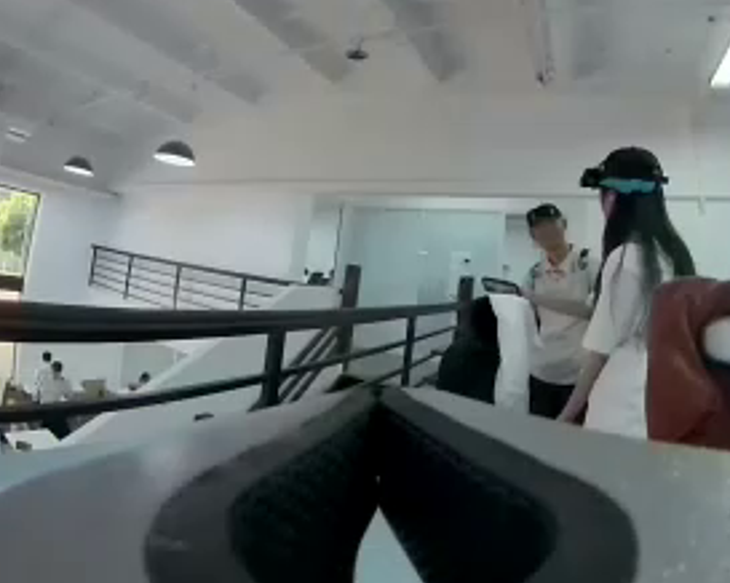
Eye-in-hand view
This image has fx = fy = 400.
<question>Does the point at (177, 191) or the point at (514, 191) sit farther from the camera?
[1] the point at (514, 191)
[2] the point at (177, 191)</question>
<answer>2</answer>
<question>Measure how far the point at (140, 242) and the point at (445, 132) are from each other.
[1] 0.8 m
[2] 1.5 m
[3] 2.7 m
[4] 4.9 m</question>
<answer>4</answer>
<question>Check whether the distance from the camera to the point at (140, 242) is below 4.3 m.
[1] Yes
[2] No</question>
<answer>2</answer>
